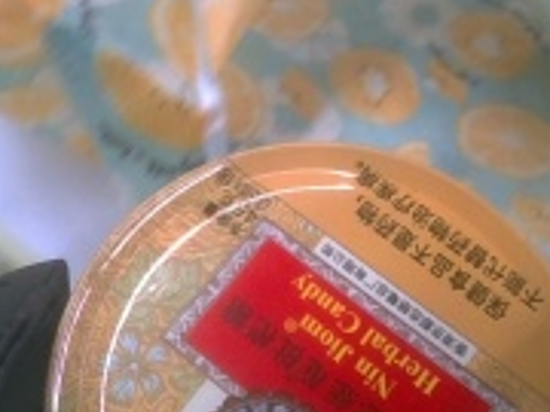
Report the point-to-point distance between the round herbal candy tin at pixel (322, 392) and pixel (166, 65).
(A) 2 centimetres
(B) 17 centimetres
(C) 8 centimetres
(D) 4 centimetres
(B) 17 centimetres
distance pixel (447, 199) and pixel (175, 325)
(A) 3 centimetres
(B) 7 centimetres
(A) 3 centimetres
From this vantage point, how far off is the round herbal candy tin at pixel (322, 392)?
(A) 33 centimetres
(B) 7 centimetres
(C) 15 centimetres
(B) 7 centimetres
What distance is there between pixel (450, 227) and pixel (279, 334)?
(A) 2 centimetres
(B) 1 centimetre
(A) 2 centimetres
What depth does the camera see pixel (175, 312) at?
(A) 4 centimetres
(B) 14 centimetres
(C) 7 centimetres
(C) 7 centimetres
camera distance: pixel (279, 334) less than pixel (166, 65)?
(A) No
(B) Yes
(B) Yes
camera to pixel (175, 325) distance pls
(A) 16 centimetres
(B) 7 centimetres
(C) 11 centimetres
(B) 7 centimetres
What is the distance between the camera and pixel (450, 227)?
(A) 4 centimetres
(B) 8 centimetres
(B) 8 centimetres
